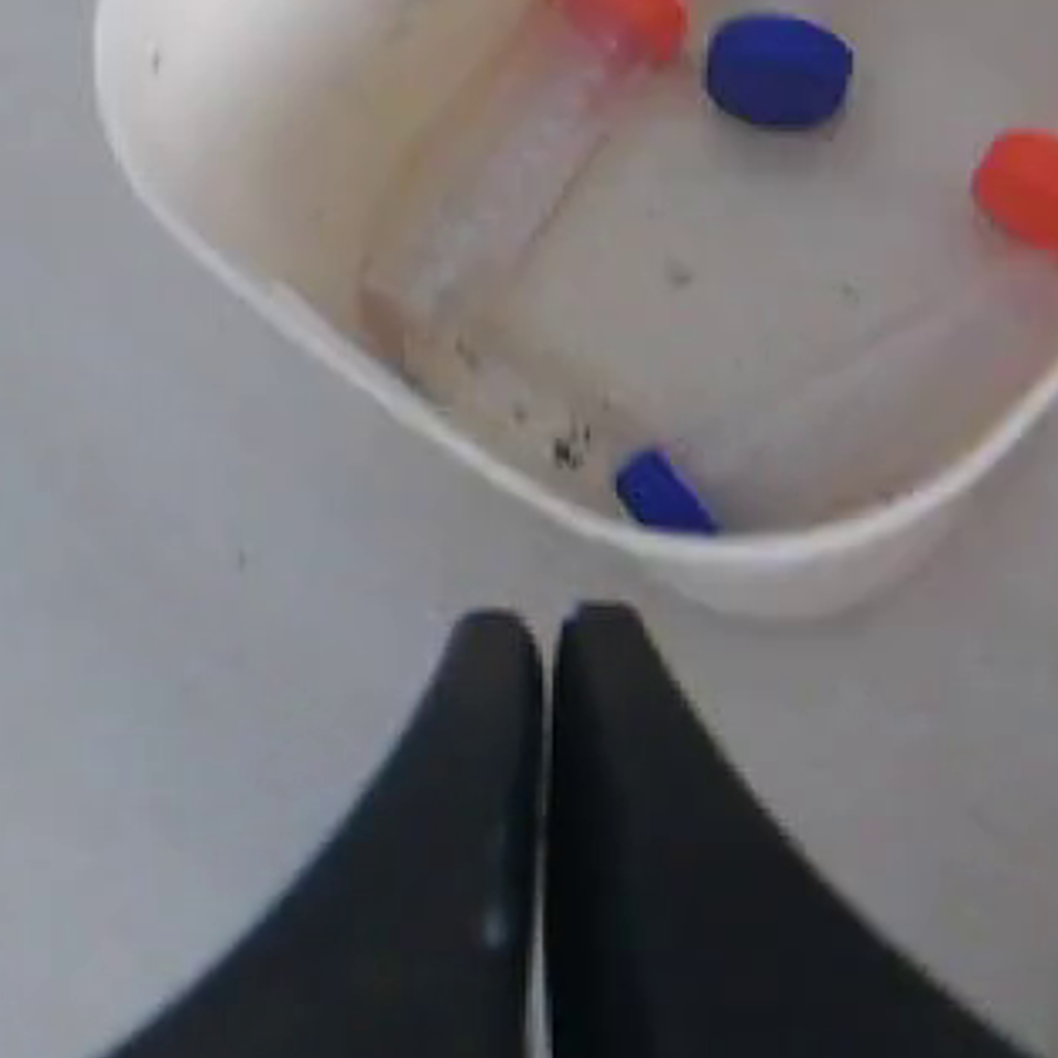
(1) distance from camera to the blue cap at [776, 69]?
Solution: 390 mm.
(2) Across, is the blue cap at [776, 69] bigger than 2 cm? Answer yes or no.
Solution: Yes.
